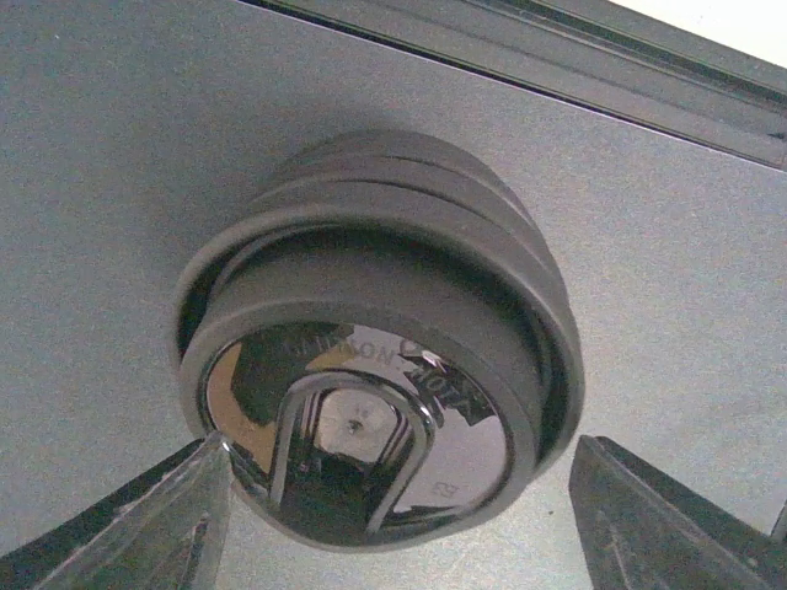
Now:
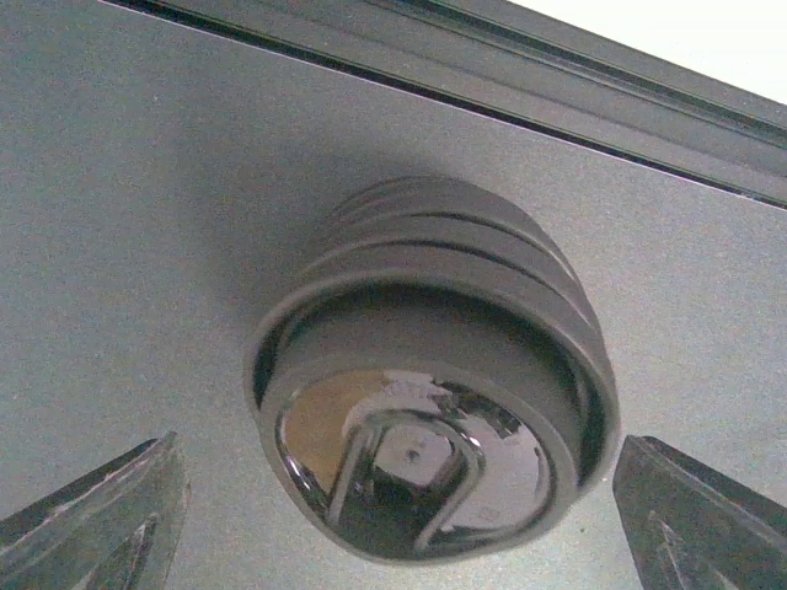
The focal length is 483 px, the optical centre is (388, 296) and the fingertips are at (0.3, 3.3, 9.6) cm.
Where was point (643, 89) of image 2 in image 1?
[614, 44]
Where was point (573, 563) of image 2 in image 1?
[542, 547]
